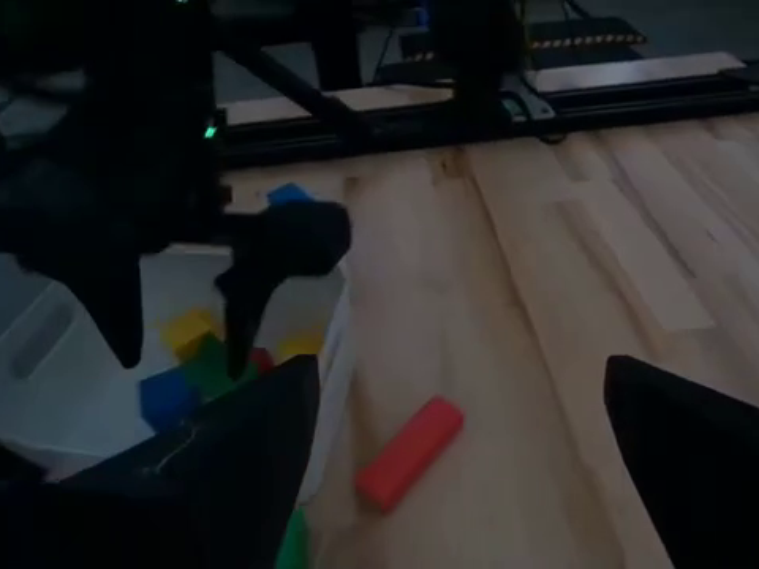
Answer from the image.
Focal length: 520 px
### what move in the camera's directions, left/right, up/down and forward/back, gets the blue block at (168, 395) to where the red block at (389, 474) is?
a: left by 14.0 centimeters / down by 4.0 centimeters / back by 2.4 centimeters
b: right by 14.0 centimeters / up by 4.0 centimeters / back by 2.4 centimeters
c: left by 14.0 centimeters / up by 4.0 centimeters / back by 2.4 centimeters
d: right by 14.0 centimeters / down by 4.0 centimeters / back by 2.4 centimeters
d

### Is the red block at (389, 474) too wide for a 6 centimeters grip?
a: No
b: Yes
a

